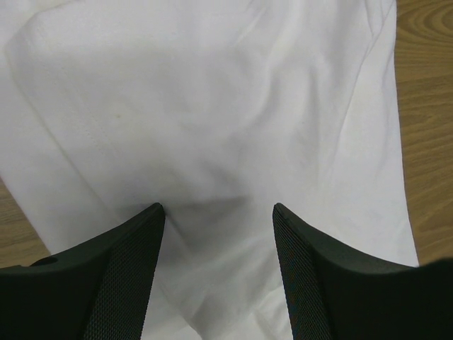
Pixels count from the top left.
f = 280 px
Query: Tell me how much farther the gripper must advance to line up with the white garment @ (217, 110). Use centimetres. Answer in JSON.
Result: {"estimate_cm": 4.6}
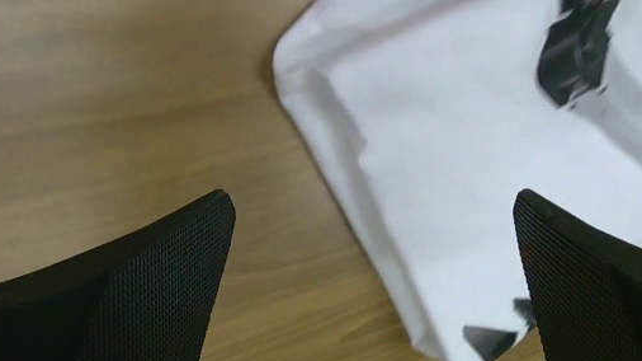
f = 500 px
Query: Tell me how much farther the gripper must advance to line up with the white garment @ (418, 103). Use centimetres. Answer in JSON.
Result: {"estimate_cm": 8.7}
